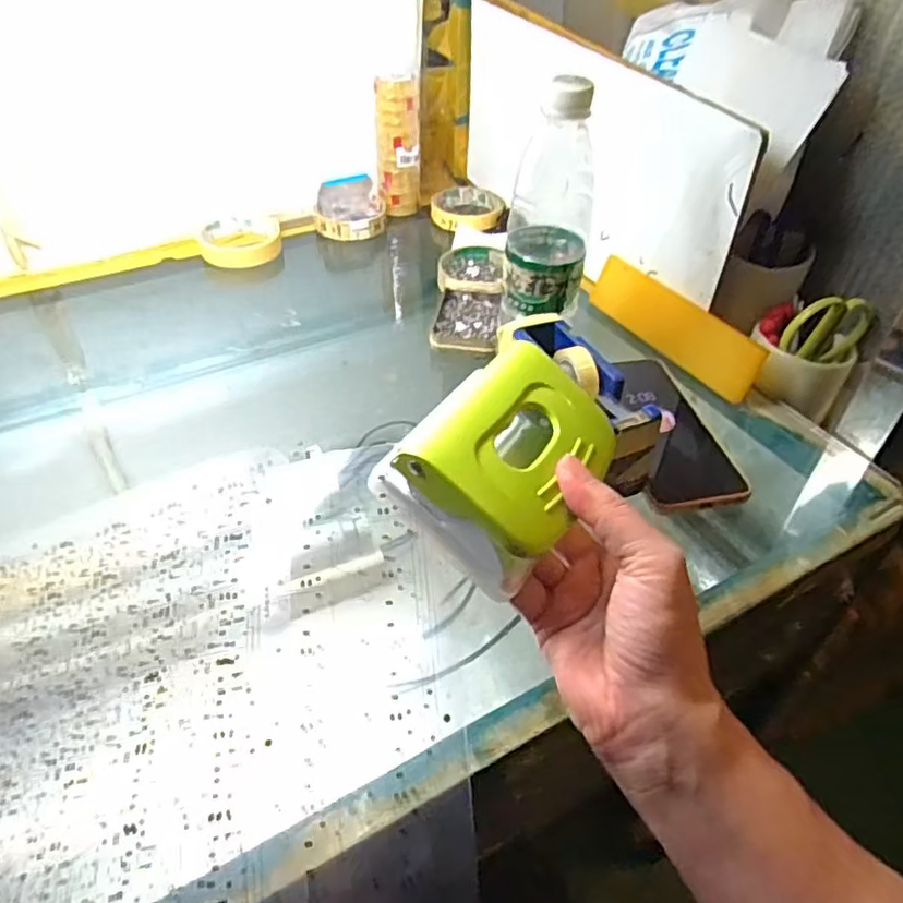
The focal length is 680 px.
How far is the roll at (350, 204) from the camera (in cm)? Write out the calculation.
Endpoints: (314, 208), (385, 208)
Real size ≈ 8.0 cm
Size in pixels = 385 - 314 = 71 px
Depth = focal length · real size / size in pixels = 680 · 8.0 / 71 = 76.6 cm
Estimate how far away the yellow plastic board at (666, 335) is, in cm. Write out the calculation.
Endpoints: (599, 277), (755, 381)
Real size ≈ 16.6 cm
Size in pixels = √((755 - 599)² + (381 - 277)²) = 187 px
Depth = focal length · real size / size in pixels = 680 · 16.6 / 187 = 60.4 cm
